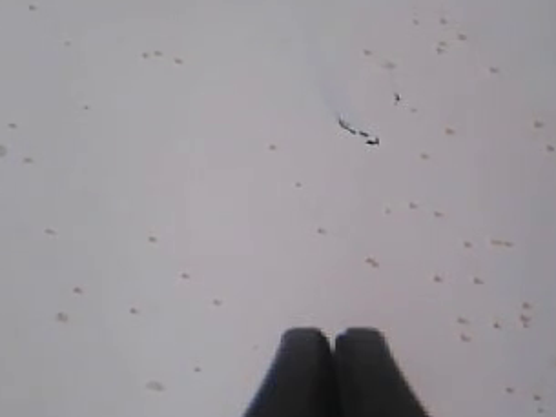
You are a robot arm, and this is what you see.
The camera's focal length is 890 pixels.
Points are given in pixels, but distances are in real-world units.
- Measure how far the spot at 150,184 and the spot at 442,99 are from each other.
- Around 10.0 cm
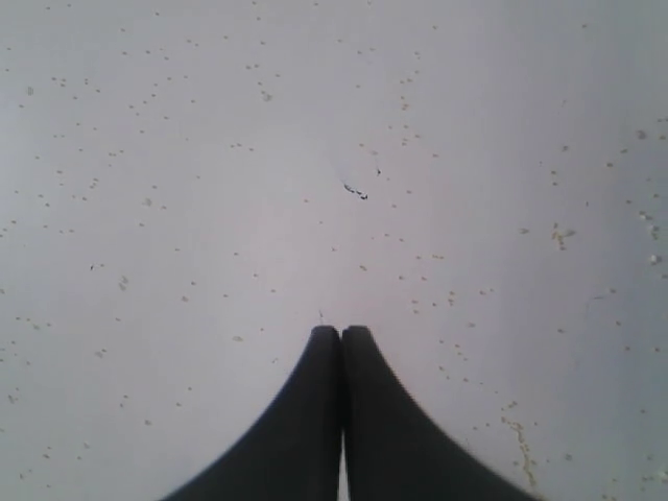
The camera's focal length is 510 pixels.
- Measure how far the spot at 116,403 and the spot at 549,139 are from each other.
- Around 28.2 cm
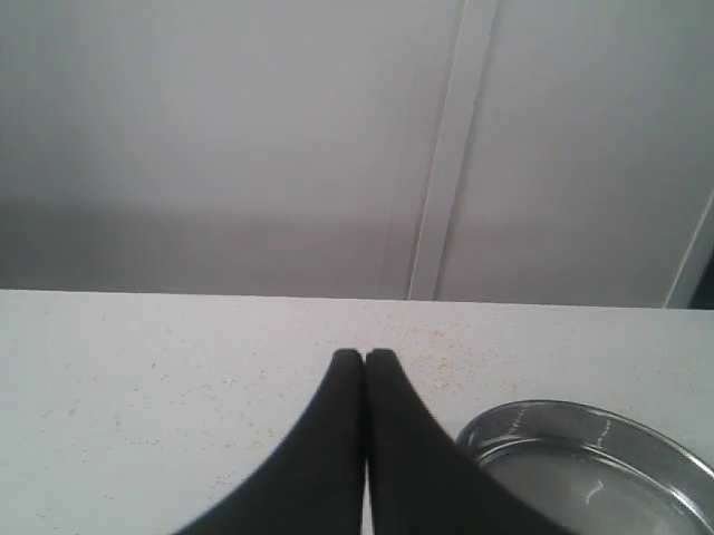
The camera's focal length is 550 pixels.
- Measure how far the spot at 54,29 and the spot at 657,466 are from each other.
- Around 102.3 cm
